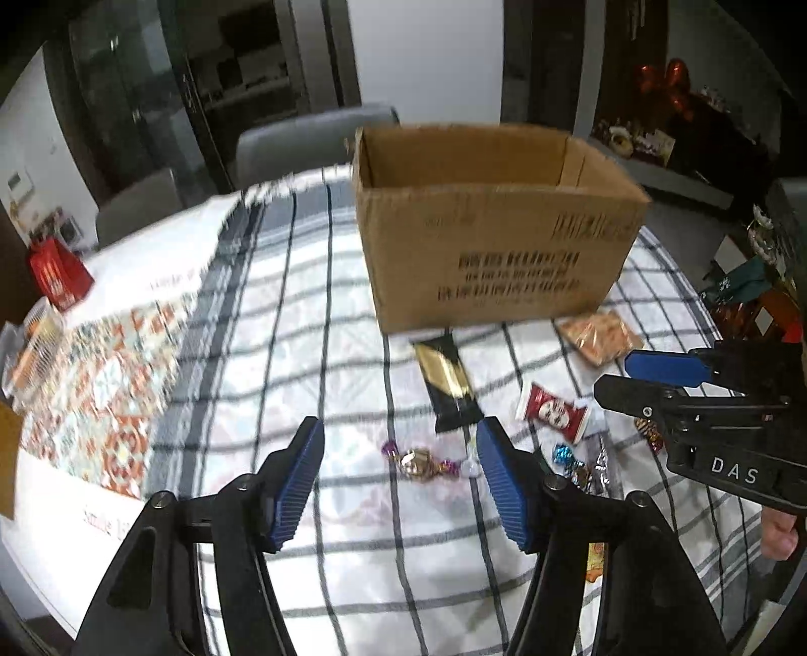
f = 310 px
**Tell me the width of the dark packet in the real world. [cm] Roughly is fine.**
3

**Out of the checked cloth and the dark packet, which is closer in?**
checked cloth

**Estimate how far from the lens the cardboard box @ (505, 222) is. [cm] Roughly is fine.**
19

